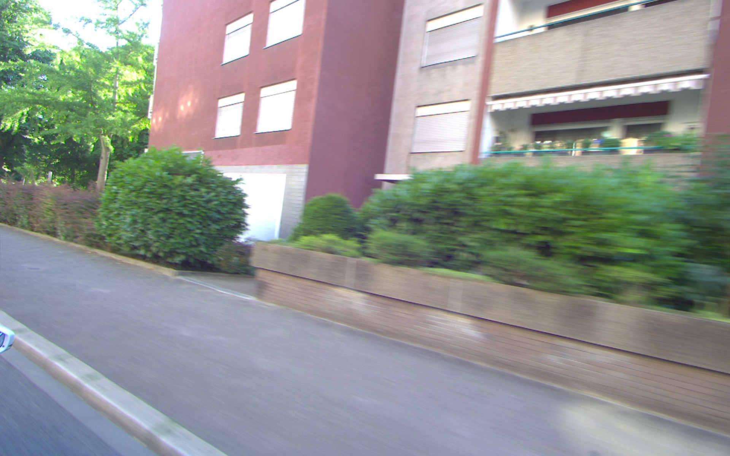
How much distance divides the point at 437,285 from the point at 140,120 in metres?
25.5

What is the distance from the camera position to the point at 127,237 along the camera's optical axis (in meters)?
7.83

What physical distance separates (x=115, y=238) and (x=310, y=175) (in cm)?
498

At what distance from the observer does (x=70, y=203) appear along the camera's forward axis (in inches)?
365

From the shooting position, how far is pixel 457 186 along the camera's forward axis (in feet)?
16.2

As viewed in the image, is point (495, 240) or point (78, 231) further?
point (78, 231)

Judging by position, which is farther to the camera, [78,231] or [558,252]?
[78,231]

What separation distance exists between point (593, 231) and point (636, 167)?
424cm

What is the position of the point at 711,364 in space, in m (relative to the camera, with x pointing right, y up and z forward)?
(2.97, -1.05, 3.23)

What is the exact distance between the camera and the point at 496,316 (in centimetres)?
418

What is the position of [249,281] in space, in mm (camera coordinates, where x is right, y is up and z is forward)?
(-2597, -919, 8335)

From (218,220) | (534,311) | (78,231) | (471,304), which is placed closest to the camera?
(534,311)

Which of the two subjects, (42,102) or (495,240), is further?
(42,102)

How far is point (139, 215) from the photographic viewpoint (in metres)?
7.45

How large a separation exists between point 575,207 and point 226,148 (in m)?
12.7

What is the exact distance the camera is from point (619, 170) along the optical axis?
23.6 ft

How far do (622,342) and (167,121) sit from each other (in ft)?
64.2

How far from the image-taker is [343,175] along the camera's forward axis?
11791 millimetres

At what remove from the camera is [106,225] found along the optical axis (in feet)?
28.2

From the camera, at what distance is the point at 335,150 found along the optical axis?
11.4m

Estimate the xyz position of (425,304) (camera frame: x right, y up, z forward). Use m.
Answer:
(0.73, -0.79, 4.63)

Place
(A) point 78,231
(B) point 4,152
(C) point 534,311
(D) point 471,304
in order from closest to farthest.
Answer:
(C) point 534,311 → (D) point 471,304 → (A) point 78,231 → (B) point 4,152

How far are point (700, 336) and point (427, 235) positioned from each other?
116 inches
